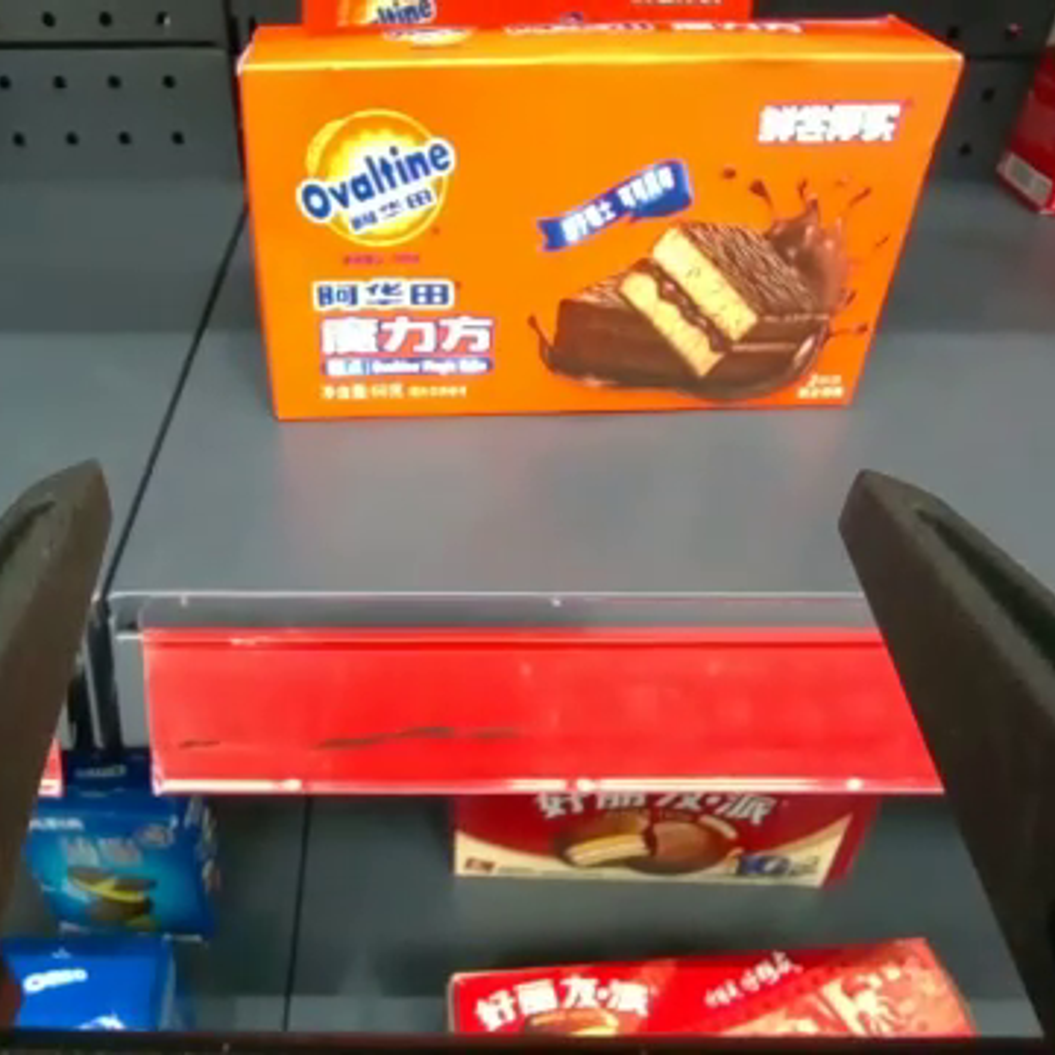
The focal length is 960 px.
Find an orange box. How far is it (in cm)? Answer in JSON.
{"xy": [578, 209], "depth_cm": 24.9}
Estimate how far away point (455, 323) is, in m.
0.27
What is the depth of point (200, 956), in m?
0.59
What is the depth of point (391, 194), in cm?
24.2
